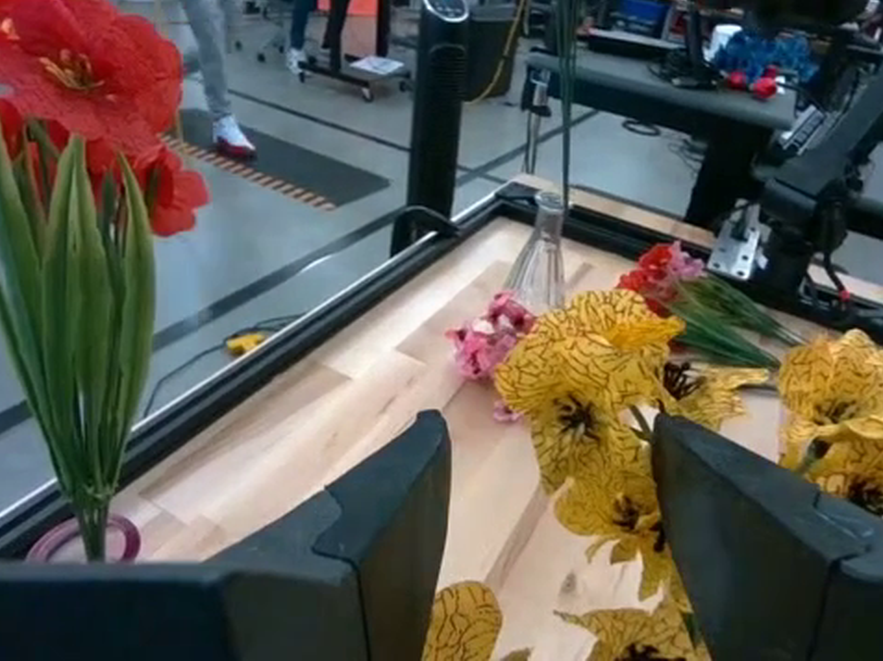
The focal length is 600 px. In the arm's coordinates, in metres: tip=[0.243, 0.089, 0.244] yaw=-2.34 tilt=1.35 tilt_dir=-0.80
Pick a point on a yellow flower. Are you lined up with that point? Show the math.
Yellow flower: at (858, 391)
Spot straight below the gripper: (545, 474)
Gap right in the image ≈ 0.053 m
Gap up in the image ≈ 0.004 m
Image right, in the arm's axes = (cos(yaw), sin(yaw)) = (cos(-2.34), sin(-2.34)) = (-0.696, -0.718)
Image up, in the arm's axes = (-sin(yaw), cos(yaw)) = (0.718, -0.696)
Move = gap right × image right + gap up × image up = 0.053 × (-0.696, -0.718) + 0.004 × (0.718, -0.696) = (-0.034, -0.041) m
New position = tip + move = (0.243, 0.089) + (-0.034, -0.041) = (0.209, 0.048) m
Distance to move = √((-0.034)² + (-0.041)²) = 0.053 m
Lined up (within 0.02 m)? 0.053 ≥ 0.02, so no
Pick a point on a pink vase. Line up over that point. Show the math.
Pink vase: at (126, 534)
Spot straight below the gripper: (545, 474)
Gap right in the image ≈ -0.140 m
Gap up in the image ≈ 0.074 m (as if seen from straight overhead; perspective puts the point's pixel below the landing spot)
Image right, in the arm's axes = (cos(yaw), sin(yaw)) = (cos(-2.34), sin(-2.34)) = (-0.696, -0.718)
Image up, in the arm's axes = (-sin(yaw), cos(yaw)) = (0.718, -0.696)
Move = gap right × image right + gap up × image up = -0.140 × (-0.696, -0.718) + 0.074 × (0.718, -0.696) = (0.151, 0.049) m
New position = tip + move = (0.243, 0.089) + (0.151, 0.049) = (0.394, 0.138) m
Distance to move = √(0.151² + 0.049²) = 0.159 m
Lined up already (within 0.02 m)? 0.159 ≥ 0.02, so no
